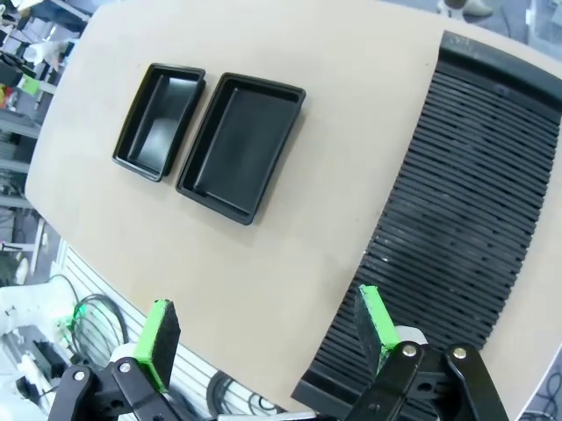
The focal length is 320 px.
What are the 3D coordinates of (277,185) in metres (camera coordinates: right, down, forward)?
(-0.006, -0.042, 0.418)

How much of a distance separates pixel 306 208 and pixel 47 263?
97.85 inches

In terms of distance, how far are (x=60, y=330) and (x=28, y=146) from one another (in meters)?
2.26

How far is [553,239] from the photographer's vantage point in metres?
0.28

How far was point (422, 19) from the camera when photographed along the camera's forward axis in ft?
1.17

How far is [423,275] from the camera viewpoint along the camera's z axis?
325 millimetres

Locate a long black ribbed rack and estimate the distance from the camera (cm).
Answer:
[465, 202], 31.4 cm

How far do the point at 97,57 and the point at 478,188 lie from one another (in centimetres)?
81.5

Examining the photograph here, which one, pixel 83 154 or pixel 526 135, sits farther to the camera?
pixel 83 154

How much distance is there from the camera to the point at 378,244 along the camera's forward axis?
34.6 cm

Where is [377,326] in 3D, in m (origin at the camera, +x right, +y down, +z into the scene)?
(0.035, 0.040, 0.108)

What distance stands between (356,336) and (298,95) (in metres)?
0.30

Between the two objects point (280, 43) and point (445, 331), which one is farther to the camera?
point (280, 43)

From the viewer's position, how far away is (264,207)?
1.384ft

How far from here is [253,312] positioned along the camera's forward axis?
0.42 m

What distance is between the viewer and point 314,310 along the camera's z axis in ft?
1.27

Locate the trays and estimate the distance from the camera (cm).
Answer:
(162,118), 50.2 cm

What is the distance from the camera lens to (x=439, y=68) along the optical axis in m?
0.33

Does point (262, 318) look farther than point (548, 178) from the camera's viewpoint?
Yes
